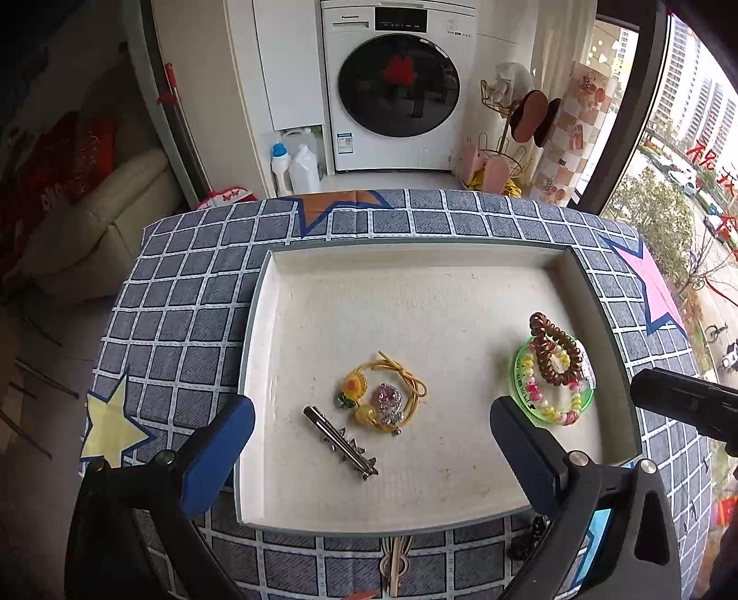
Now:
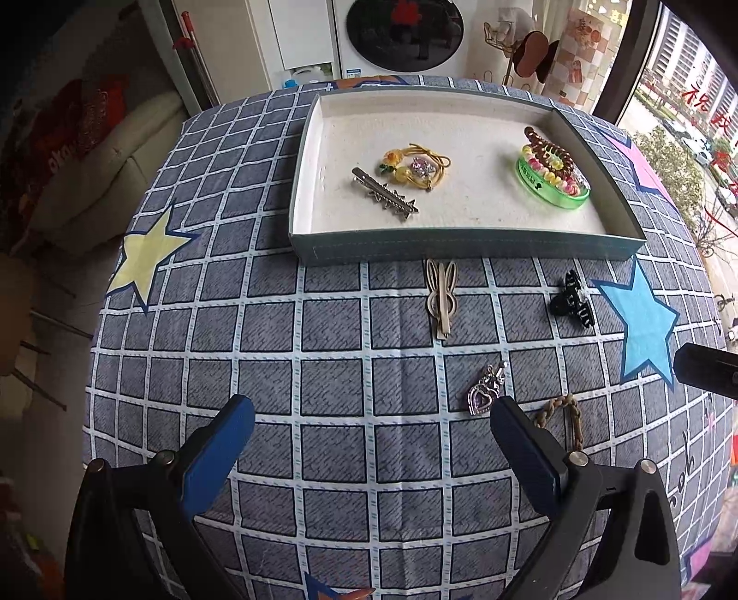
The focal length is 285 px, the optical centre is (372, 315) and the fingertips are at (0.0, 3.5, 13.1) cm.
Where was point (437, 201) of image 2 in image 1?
[404, 448]
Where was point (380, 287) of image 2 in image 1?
[334, 548]
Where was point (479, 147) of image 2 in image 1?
[468, 336]
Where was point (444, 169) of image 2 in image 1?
[418, 398]
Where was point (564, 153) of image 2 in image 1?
[573, 343]
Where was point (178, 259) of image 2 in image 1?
[141, 458]
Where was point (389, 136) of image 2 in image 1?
[356, 321]
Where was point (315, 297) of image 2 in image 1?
[274, 549]
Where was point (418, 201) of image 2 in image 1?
[380, 455]
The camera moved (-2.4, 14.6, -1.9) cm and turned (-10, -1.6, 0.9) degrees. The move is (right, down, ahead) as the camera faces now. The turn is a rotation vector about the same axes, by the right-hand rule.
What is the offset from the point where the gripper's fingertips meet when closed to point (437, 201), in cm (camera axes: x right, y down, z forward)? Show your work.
Same point in image 1: (404, 448)
Lens distortion: too large to triangulate
Estimated depth ≈ 20.6 cm
Right of the camera ≈ 5.1 cm
Down from the camera ≈ -8.9 cm
Offset = (right, down, depth) - fingertips = (5.1, -8.9, 20.6) - (0.0, 3.5, 13.1) = (5.1, -12.4, 7.5) cm
Would closing now pinch that exact spot? no
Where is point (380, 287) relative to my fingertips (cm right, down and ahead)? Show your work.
Same point in image 1: (334, 548)
Lens distortion: too large to triangulate
Estimated depth ≈ 18.5 cm
Right of the camera = (x - centre x) * depth / focal length = (380 - 372) * 18.5 / 285 = 0.5 cm
Down from the camera = (y - centre y) * depth / focal length = (287 - 315) * 18.5 / 285 = -1.8 cm
Offset = (right, down, depth) - fingertips = (0.5, -1.8, 18.5) - (0.0, 3.5, 13.1) = (0.5, -5.3, 5.4) cm
Would closing now pinch that exact spot? no
